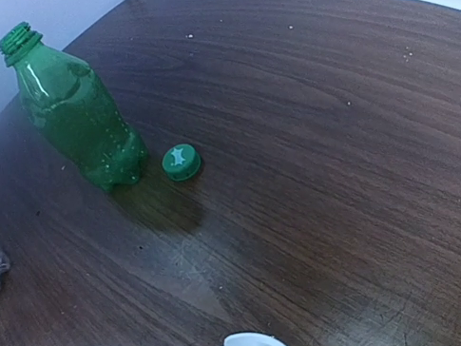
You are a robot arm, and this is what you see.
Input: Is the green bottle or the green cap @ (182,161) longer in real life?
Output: green bottle
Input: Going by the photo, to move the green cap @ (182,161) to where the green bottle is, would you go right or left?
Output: left
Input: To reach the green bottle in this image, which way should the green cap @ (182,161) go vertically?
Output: up
